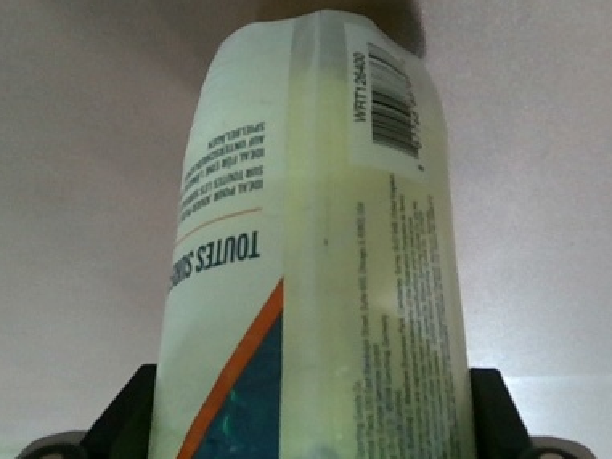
Question: How far vertically does the can at (314, 315) sit from the gripper's forward line, in the gripper's own frame (millimetres)? Count down as positive.
Answer: -42

